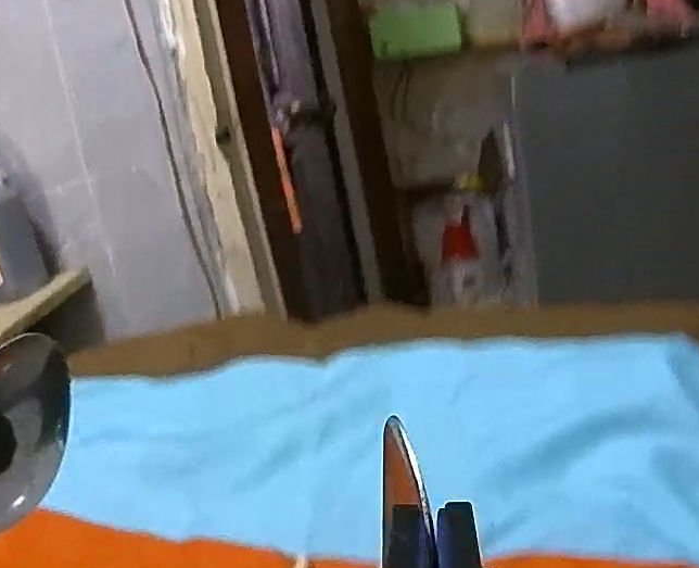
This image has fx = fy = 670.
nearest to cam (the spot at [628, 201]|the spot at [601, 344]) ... The spot at [601, 344]
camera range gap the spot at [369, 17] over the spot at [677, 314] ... 1457mm
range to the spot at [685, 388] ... 308mm
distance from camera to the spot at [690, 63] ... 961mm
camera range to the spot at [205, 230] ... 838mm
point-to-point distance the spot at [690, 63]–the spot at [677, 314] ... 783mm
